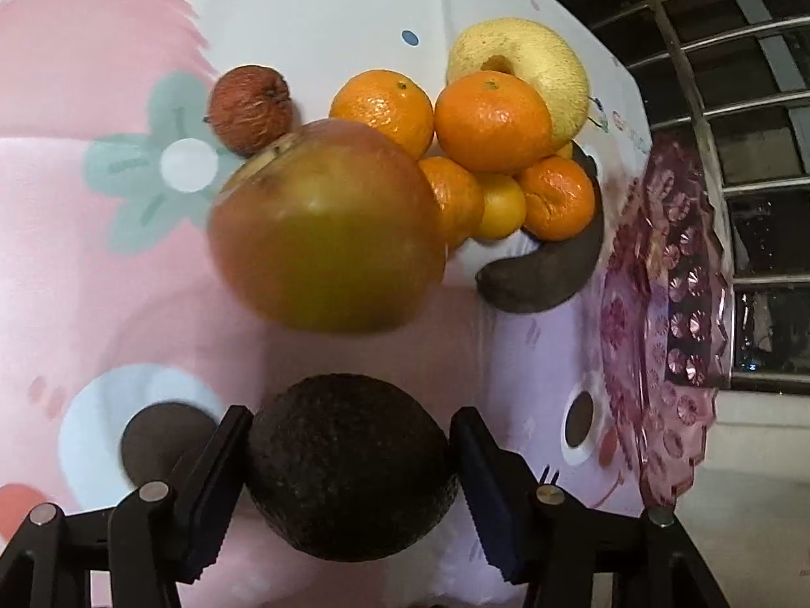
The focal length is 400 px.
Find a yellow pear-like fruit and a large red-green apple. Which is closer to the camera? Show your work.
Yellow pear-like fruit: pixel (524, 50), depth ≈ 13.1 cm
Large red-green apple: pixel (325, 229), depth ≈ 8.5 cm
Depths: 8.5 < 13.1
Closer to the camera: large red-green apple
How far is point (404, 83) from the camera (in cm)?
12.8
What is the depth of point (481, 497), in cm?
8.2
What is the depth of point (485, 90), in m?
0.121
